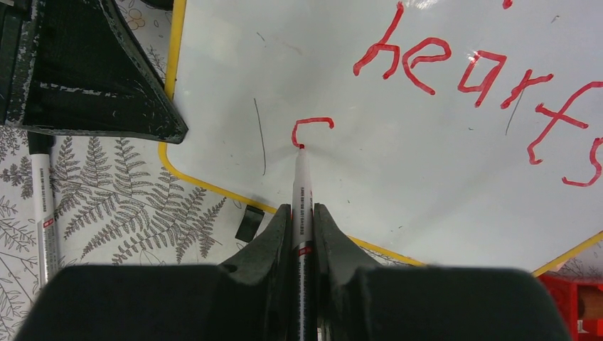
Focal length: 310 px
Compute the depth of the white marker at [302, 181] in camera coordinates. About 158 millimeters
Does the point at [489, 323] sit beyond the 60 millimeters mark from the camera? Reply YES or NO. NO
How far is the point at [489, 323] to the white marker at [302, 181]? About 130 millimeters
Compute the depth of the point at [72, 202] in camera coordinates. About 224 millimeters
Determine whether the point at [236, 57] is positioned at a distance of less than 73 millimeters from the camera. Reply YES or NO. NO
Who's closer to the camera, the point at [368, 206] or the point at [293, 230]? The point at [293, 230]
Estimate the distance between the camera and the point at [9, 227]. About 214 millimeters
Could you estimate how far the point at [215, 106] is from the camera? About 181 millimeters
